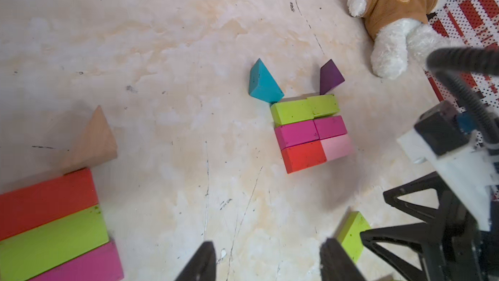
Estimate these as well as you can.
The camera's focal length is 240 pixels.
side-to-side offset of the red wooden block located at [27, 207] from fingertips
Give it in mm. left 177 millimetres
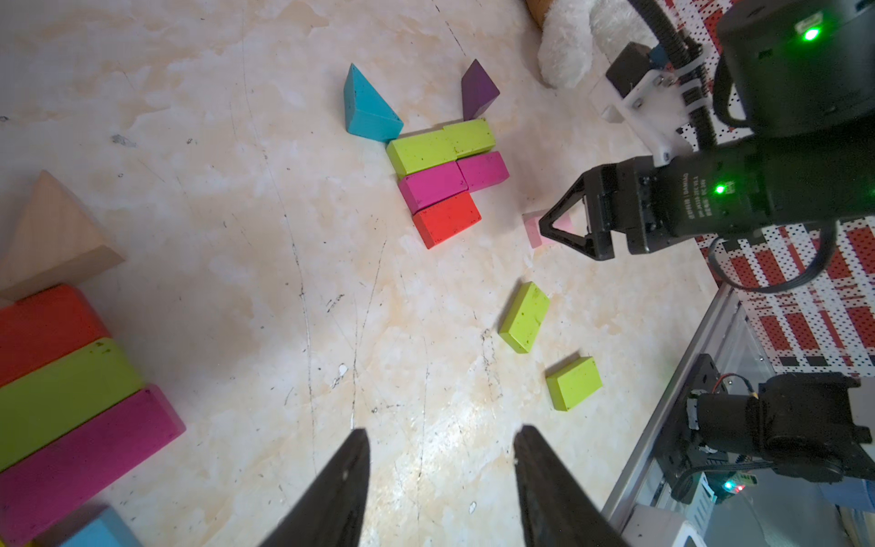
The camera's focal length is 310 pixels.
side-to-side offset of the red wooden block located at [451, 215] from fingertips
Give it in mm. right 8 millimetres
